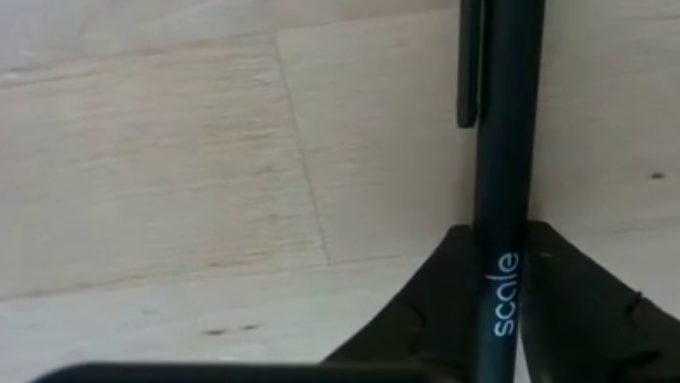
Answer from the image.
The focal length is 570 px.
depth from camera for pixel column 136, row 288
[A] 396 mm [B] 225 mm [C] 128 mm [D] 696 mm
[C]
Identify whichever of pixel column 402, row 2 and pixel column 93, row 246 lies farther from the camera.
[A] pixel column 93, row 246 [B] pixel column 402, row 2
[A]
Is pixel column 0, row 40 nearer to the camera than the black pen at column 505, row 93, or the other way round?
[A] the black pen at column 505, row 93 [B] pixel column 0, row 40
[A]
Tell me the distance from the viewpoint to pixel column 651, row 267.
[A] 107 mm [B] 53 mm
[A]
